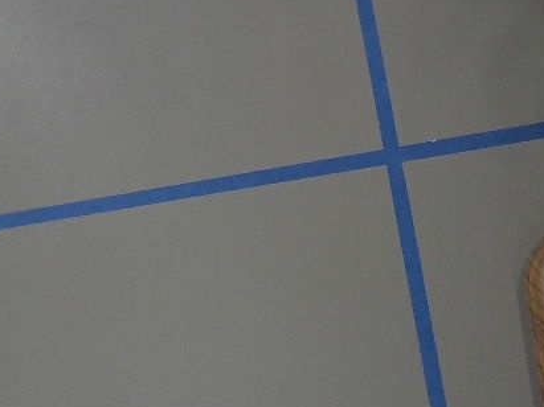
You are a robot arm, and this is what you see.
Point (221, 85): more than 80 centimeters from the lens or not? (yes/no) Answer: No.
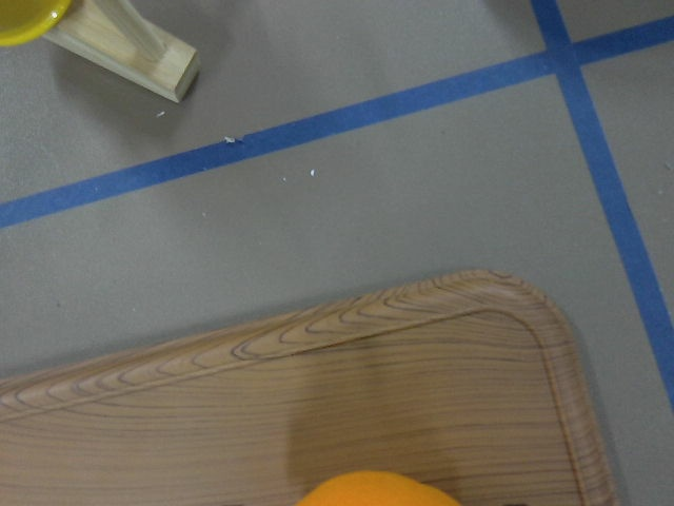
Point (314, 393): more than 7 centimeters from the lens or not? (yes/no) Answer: Yes.
